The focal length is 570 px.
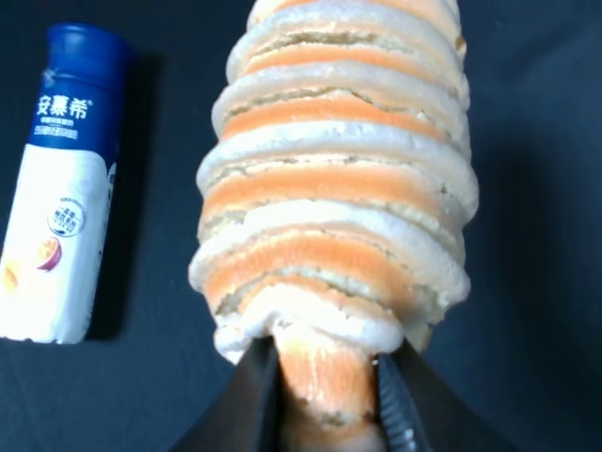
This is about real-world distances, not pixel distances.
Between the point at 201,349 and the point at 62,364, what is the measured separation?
7.7cm

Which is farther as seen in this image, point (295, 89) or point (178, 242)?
point (178, 242)

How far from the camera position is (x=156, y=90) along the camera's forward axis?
13.20 inches

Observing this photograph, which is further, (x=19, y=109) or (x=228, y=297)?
(x=19, y=109)

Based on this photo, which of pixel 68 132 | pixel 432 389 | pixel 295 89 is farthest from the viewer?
pixel 68 132

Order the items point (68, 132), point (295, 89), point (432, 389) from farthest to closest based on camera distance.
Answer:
point (68, 132)
point (295, 89)
point (432, 389)

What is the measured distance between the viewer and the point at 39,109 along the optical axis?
296 millimetres

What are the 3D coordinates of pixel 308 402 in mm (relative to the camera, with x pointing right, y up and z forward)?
(0, -29, 98)

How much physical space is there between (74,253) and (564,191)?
0.260 metres

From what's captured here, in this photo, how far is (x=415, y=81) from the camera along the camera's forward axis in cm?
11.7

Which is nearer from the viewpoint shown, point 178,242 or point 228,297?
point 228,297

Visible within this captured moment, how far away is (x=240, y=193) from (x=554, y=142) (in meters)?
0.254

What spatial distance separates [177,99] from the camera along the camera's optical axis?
1.096ft

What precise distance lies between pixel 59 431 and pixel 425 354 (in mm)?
202

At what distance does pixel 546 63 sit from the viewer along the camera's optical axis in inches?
12.66

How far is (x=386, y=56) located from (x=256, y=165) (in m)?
0.036

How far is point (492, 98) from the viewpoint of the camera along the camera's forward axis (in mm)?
322

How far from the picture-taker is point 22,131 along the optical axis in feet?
1.097

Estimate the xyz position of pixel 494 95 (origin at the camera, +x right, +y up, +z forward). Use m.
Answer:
(0.105, 0.075, 0.322)

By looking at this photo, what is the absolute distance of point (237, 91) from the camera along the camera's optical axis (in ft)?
0.408

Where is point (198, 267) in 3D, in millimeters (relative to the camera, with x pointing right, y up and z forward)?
(-22, -8, 120)

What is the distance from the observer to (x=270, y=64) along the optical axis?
125 millimetres

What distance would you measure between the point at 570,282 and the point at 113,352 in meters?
0.251
